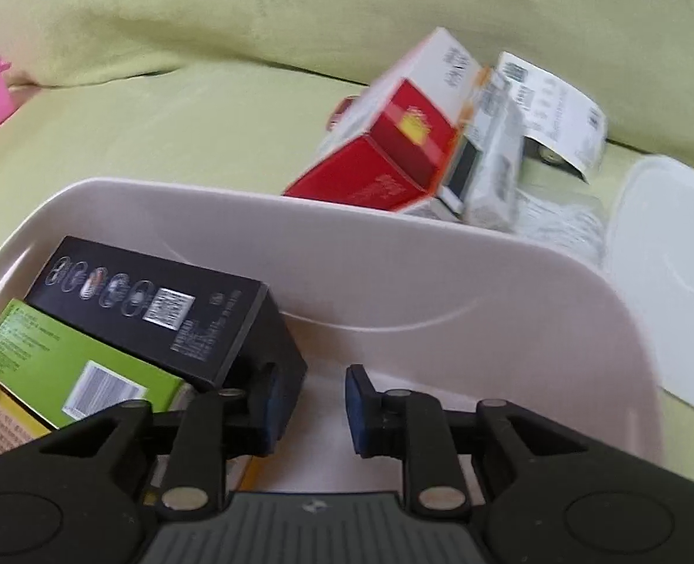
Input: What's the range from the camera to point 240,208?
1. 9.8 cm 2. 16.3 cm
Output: 2
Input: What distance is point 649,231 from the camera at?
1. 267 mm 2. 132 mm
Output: 1
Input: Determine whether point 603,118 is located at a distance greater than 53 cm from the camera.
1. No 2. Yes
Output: 1
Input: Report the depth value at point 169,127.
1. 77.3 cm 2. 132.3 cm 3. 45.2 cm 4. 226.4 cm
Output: 3
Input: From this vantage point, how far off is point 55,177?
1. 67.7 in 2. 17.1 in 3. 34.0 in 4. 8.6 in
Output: 2
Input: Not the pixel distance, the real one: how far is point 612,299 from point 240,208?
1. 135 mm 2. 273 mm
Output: 1
